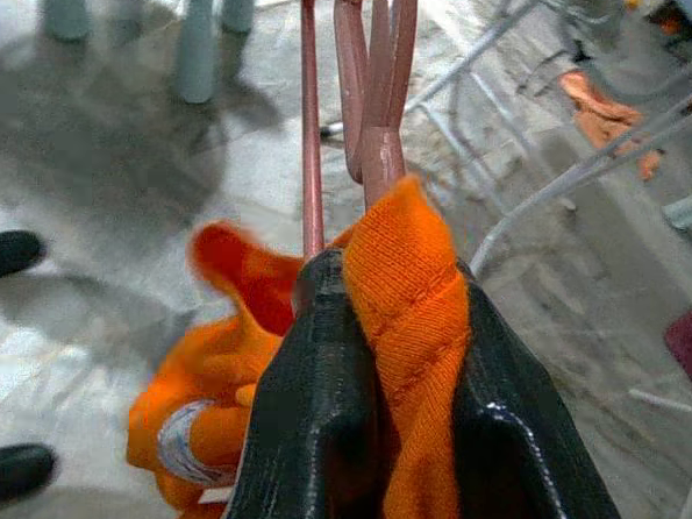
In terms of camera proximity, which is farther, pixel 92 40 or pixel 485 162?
pixel 485 162

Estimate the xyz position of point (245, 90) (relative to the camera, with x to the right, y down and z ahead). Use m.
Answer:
(-0.219, -0.371, 1.031)

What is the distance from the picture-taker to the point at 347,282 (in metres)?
0.069

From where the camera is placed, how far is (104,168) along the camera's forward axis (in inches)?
34.49

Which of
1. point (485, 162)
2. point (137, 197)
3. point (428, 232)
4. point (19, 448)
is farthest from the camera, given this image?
point (485, 162)

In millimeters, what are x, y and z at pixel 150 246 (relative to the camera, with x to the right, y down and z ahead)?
(-351, -24, 851)

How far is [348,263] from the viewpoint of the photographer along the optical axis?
6.8 centimetres

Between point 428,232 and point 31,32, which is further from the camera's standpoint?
point 31,32

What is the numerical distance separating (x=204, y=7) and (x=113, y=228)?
419 mm

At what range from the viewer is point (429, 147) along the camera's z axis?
1.181m

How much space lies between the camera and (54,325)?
0.745m

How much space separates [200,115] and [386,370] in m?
1.010

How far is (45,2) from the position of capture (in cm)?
87.8

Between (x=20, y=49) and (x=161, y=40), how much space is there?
25.5cm

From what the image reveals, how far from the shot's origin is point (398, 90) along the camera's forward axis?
10.2cm

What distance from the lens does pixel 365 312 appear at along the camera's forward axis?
0.214 feet

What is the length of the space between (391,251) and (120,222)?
888 millimetres

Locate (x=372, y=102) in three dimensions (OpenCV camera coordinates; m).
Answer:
(0.006, -0.035, 0.104)

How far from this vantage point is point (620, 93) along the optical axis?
88.7 cm

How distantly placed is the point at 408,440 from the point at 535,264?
122.0cm

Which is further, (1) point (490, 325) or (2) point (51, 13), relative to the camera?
(2) point (51, 13)

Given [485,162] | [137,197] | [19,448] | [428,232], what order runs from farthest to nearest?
[485,162] > [137,197] > [19,448] > [428,232]

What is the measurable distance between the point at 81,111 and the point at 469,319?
1023 mm
